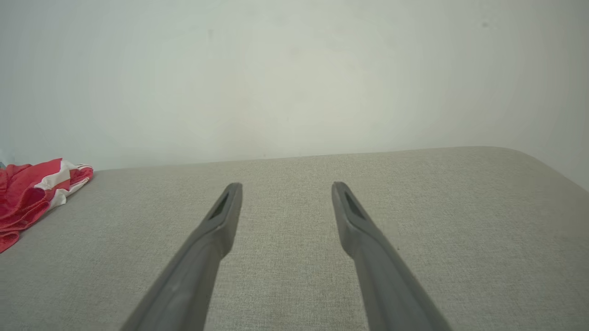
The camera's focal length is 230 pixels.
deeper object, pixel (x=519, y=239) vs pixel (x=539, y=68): Pixel (x=539, y=68)
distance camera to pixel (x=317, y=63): 48.7 centimeters
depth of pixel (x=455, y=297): 18.8 centimeters
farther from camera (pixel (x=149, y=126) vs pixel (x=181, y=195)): Pixel (x=149, y=126)
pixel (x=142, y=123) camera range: 60.4 centimeters
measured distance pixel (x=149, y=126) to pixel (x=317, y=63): 47.3 centimeters
